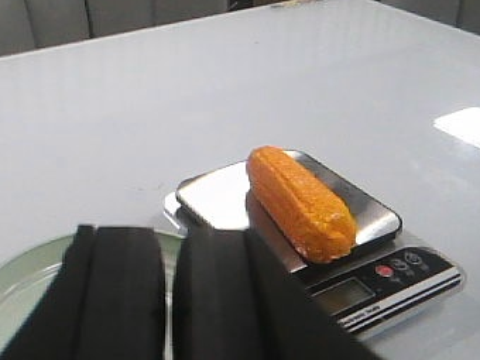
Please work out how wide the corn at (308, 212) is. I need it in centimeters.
4.6 cm
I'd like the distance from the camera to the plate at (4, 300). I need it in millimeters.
481 mm
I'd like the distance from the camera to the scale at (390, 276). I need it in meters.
0.496 m
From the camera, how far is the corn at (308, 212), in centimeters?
47.4 cm
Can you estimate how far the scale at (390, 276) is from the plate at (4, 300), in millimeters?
272 mm
